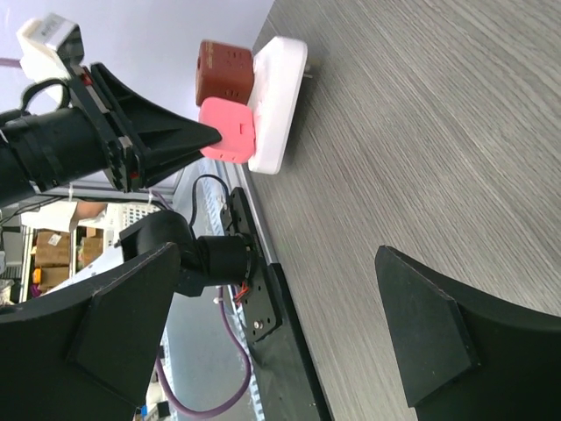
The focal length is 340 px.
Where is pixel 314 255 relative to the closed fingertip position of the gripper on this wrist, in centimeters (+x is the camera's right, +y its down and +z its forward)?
(3.5, 2.8, 19.5)

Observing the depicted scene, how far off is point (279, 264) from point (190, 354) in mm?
361

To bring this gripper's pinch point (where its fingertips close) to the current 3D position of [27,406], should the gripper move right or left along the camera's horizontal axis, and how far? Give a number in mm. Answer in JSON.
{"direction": "left", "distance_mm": 47}

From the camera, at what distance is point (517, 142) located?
193mm

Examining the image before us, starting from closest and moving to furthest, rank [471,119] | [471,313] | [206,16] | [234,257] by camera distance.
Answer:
[471,313]
[471,119]
[234,257]
[206,16]

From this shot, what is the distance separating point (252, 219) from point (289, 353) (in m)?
0.171

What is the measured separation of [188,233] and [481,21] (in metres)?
0.319

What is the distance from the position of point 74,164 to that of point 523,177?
309mm

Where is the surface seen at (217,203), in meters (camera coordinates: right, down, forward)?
(-0.102, -0.010, 0.547)

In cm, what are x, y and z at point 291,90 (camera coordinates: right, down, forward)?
(0.9, -11.6, 33.3)

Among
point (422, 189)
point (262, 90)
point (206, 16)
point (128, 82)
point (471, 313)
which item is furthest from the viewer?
point (128, 82)

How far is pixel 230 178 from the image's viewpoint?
516 millimetres

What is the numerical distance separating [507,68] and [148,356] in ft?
0.777

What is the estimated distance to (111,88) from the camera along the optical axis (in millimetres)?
290

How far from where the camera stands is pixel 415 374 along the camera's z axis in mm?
104

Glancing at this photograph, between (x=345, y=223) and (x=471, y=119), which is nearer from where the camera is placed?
(x=471, y=119)

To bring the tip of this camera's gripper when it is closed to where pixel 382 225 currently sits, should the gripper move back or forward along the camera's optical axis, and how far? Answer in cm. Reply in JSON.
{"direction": "forward", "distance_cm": 12.3}

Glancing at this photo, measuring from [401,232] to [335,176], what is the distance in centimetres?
9.0

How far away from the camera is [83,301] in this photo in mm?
81

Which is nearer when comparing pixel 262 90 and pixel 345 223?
pixel 345 223

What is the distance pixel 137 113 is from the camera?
0.298 meters

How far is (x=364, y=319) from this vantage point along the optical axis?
285mm

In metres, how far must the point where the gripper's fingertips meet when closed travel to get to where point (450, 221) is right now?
0.137

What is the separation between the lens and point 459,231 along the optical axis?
0.719 ft

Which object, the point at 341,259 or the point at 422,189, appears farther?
the point at 341,259

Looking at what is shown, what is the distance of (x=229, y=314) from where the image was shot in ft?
1.612

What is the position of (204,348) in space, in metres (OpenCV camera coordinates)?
(-0.132, 0.236, 0.582)
